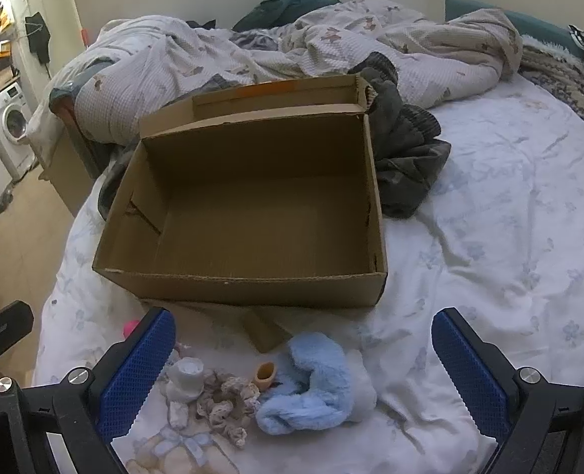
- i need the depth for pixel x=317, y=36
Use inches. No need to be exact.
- 22 in.
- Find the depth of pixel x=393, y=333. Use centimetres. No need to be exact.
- The depth is 25 cm.
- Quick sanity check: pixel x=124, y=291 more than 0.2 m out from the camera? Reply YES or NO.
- YES
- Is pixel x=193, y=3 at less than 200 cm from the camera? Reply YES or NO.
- YES
